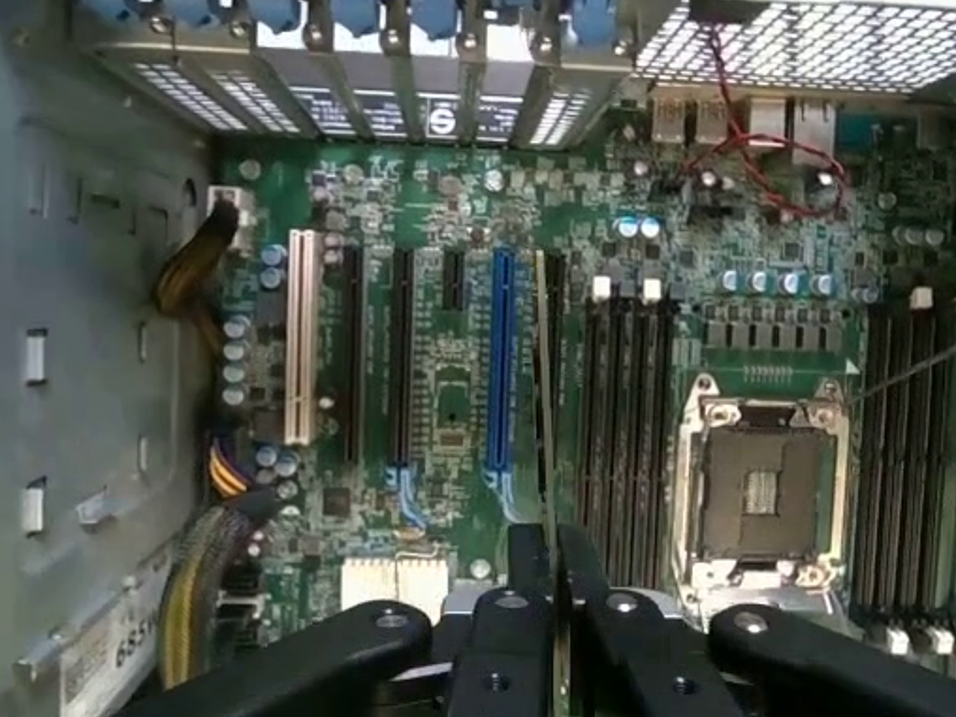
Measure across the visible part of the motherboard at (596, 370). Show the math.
True span ~ 27.9 cm
Endpoints: (218, 389), (867, 358)
Span in the image = sqrt((867 - 218)**2 + (389 - 358)**2) = 650 px
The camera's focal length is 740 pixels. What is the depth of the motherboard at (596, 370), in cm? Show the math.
Distance from the camera = focal length * true span / span in the image = 740 * 27.9 / 650 = 31.8 cm
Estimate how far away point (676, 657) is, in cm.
9.1
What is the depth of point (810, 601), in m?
0.323
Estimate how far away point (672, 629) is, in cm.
10.1
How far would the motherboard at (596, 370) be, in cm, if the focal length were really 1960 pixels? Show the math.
Distance from the camera = focal length * true span / span in the image = 1960 * 27.9 / 650 = 84.1 cm
